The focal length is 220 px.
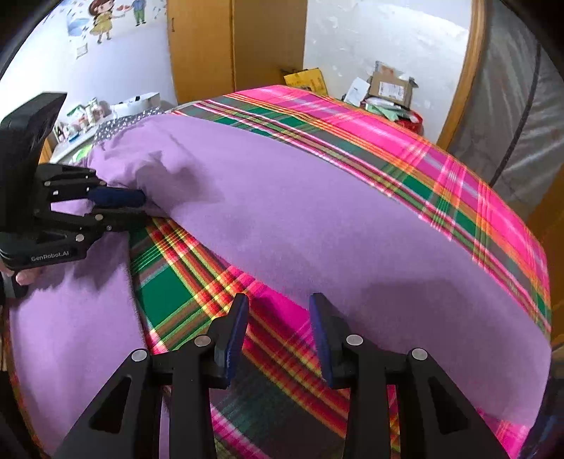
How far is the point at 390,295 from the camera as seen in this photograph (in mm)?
134

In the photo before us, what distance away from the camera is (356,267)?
147 millimetres

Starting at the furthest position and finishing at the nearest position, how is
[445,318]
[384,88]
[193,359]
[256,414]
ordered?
[384,88] > [445,318] > [256,414] > [193,359]

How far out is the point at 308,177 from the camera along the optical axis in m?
0.20

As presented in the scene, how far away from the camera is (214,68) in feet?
2.73

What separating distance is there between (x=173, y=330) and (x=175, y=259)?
0.06 metres

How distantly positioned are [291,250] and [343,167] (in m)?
0.13

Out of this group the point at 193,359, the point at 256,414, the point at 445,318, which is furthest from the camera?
the point at 445,318

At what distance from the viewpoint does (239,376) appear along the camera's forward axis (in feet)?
0.35

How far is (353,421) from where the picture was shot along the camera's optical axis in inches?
1.69

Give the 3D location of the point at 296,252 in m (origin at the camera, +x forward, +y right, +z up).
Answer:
(0.153, 0.011, -0.007)

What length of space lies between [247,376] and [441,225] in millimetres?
226

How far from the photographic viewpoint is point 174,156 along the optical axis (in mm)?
233

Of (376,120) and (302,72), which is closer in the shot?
(376,120)

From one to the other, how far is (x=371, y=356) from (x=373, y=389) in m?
0.02

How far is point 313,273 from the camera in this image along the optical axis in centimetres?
14.4

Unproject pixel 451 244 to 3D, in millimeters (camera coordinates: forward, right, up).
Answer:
(161, 161, -2)

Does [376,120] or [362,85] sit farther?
[362,85]

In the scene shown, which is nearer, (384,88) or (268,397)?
(268,397)

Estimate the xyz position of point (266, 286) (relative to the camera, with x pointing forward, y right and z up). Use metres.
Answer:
(0.143, -0.010, -0.029)

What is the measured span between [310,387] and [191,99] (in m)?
1.49

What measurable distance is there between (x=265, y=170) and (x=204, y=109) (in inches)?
10.24

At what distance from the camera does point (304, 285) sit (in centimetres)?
14.0
